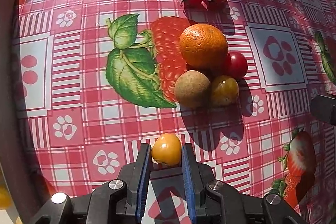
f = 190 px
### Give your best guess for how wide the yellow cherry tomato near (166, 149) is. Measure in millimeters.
About 18 mm.

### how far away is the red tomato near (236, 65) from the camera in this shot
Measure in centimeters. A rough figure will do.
About 13 cm.

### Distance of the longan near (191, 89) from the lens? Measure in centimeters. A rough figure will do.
About 12 cm.

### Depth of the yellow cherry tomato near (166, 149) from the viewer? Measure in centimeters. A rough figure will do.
About 11 cm.

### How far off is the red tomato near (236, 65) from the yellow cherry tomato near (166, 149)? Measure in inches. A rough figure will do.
About 3 in.

